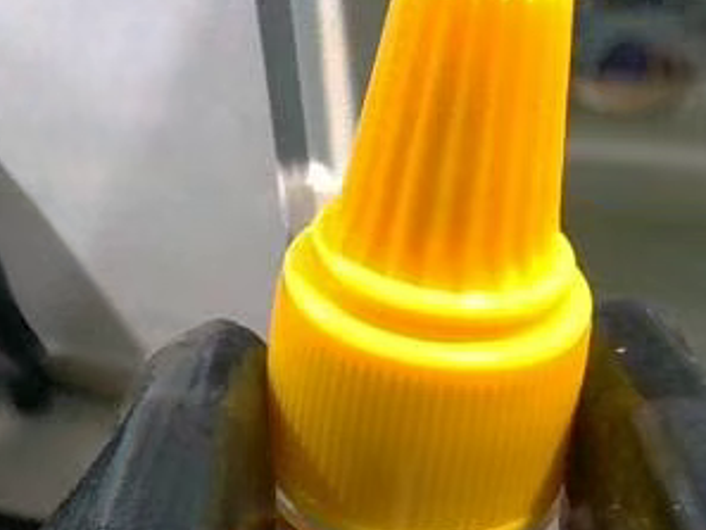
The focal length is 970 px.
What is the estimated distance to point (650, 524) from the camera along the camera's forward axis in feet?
0.225

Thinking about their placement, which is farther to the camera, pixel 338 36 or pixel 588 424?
pixel 338 36

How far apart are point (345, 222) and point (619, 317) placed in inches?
1.09

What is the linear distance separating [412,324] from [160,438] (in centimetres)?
2.0

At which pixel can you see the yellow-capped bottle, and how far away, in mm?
(424, 331), 72 mm

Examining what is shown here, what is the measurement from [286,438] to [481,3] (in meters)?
0.039

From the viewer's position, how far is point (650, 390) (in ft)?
0.245

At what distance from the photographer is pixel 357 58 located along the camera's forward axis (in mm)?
497

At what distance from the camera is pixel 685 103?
0.548 metres

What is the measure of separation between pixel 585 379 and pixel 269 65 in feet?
1.335

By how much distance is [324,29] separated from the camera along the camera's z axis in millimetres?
465

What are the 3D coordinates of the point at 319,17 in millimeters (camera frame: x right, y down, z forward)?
(-16, -118, 460)

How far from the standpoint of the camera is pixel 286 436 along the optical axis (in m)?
0.082

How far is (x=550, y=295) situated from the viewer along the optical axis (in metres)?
0.074

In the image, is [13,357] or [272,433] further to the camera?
[13,357]

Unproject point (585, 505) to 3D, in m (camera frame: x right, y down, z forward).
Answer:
(0.021, 0.022, 0.087)

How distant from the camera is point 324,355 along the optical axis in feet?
0.245

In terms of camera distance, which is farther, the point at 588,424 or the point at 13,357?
the point at 13,357
